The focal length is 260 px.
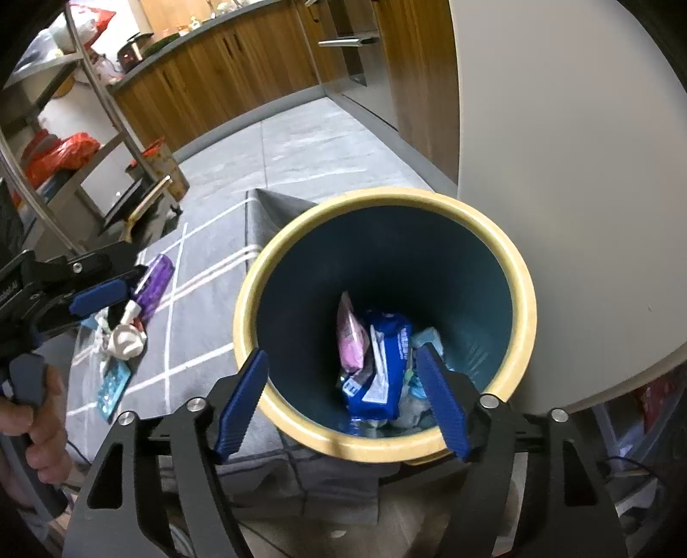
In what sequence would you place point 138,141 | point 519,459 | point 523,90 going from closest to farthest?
point 523,90 < point 519,459 < point 138,141

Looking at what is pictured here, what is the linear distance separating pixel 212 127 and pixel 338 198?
63.49 inches

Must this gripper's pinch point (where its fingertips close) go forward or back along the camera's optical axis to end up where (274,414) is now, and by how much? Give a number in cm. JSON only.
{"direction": "forward", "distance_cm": 3.9}

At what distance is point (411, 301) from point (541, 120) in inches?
12.16

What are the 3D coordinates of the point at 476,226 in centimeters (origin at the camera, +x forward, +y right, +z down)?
(22.3, 12.5, -5.3)

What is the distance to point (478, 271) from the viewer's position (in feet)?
0.803

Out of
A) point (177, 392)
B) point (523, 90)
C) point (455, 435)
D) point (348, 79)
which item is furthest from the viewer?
point (348, 79)

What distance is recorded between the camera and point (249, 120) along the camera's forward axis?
138.2 cm

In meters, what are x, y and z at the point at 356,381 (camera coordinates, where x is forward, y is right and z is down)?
(0.340, 0.017, 0.132)

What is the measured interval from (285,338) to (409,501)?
12.51 inches

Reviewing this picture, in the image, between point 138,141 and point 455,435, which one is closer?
point 455,435

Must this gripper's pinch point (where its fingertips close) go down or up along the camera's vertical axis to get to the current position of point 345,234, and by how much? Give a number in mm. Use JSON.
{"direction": "up", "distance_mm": 93}

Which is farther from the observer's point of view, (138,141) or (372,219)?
(138,141)

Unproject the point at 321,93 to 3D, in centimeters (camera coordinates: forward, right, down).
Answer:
(137.5, -14.6, -122.0)

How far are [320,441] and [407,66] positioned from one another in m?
0.647

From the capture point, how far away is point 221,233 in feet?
1.196

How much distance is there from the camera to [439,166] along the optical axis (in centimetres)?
53.0

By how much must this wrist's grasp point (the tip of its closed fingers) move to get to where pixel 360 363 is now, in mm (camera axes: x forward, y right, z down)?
(188, 19, 62)

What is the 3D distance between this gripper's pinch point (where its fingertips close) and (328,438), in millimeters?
71

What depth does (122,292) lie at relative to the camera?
172 mm

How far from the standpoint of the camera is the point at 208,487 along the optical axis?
0.040m

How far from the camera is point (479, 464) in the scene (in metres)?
0.048

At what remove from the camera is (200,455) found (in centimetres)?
4.9

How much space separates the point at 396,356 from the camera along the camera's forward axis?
0.342m

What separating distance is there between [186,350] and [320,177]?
70.2 cm

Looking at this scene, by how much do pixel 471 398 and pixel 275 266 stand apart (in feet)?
0.746

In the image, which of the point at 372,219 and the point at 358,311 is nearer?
the point at 372,219
